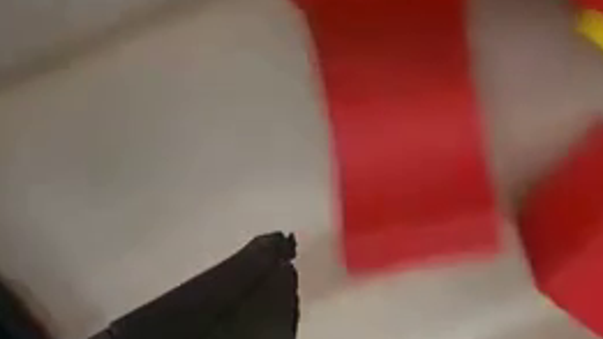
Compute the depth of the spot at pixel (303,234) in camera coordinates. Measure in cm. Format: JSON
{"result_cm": 16.8}
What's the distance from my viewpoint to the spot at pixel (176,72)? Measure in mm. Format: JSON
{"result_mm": 153}
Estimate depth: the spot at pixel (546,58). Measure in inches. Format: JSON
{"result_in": 5.6}
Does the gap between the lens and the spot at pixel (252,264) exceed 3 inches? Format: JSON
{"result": true}
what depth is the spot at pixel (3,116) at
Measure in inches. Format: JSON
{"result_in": 6.3}
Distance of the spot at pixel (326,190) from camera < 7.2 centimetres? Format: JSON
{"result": false}
